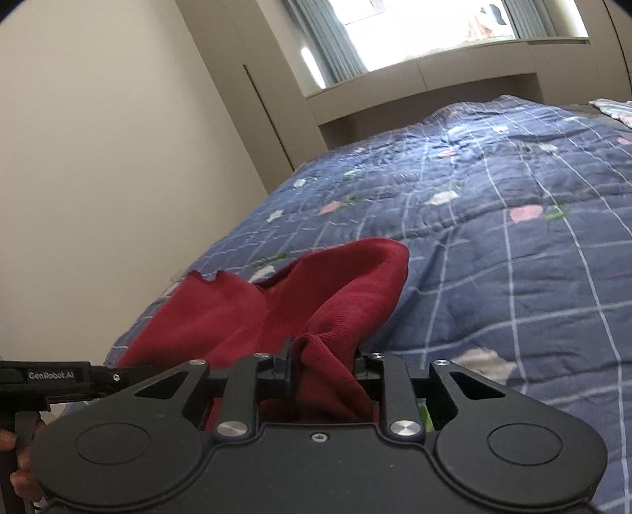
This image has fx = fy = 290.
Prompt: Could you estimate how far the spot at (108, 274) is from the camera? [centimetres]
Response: 102.0

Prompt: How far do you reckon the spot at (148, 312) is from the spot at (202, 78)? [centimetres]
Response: 177.7

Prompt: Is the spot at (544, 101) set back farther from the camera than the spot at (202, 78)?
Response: No

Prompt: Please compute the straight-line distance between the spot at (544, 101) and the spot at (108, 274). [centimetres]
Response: 233.9

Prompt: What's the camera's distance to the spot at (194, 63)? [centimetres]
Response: 148.0

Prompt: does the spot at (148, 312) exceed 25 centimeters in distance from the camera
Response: Yes

